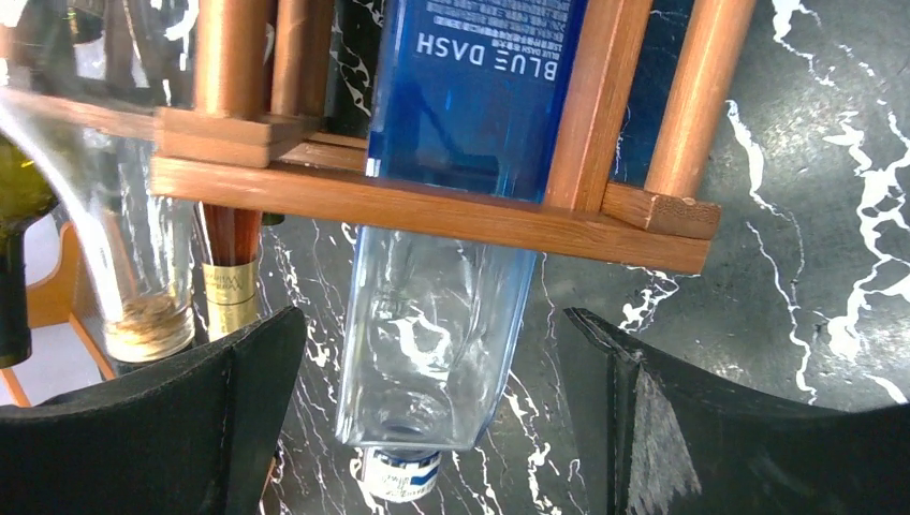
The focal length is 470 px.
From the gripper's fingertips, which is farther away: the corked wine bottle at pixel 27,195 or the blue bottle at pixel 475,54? corked wine bottle
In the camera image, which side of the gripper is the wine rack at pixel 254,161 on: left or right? left
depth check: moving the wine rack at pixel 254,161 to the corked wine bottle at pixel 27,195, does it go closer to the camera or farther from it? farther
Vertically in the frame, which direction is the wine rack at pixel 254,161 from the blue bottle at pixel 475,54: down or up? down
